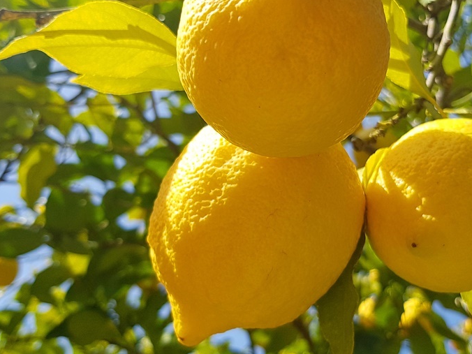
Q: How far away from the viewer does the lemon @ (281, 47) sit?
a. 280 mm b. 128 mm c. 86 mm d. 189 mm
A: d
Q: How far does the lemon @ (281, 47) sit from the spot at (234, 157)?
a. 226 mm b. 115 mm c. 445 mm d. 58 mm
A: d
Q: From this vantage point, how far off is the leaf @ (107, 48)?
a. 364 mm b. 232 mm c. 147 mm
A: b
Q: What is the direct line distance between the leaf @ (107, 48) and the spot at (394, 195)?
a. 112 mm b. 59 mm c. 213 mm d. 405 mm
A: a
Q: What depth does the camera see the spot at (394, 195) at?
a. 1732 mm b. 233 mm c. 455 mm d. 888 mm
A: b
